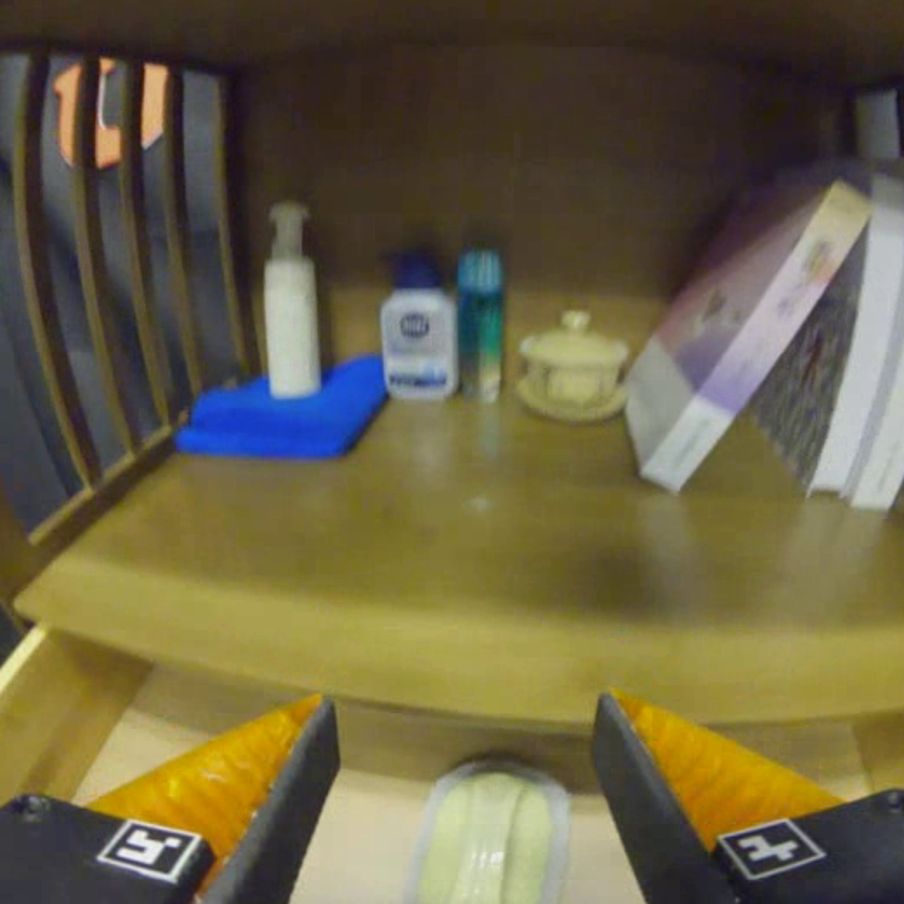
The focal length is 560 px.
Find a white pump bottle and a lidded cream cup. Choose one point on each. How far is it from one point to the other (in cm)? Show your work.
White pump bottle: pixel (290, 304), depth ≈ 41.6 cm
Lidded cream cup: pixel (573, 363), depth ≈ 38.6 cm
Difference across the image ≈ 23.1 cm
Depth difference = 41.6 − 38.6 = 3.0 cm
Distance = √(difference across the image² + depth difference²) = √(23.1² + 3.0²) = 23.3 cm
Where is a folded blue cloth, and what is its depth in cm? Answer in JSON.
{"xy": [287, 419], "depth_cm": 37.6}
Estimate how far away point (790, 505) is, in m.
0.31
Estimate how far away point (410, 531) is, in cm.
30.0
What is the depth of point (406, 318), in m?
0.42
